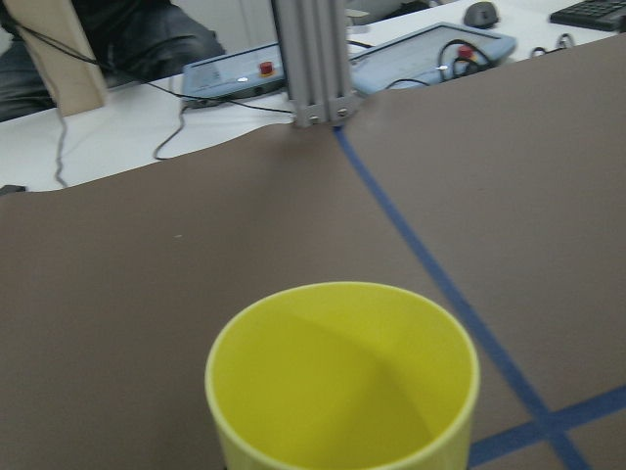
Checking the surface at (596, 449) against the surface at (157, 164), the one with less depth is the surface at (596, 449).
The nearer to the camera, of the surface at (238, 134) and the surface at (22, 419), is the surface at (22, 419).
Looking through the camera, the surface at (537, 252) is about 30.6cm away.
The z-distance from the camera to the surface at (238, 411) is 13.9cm.
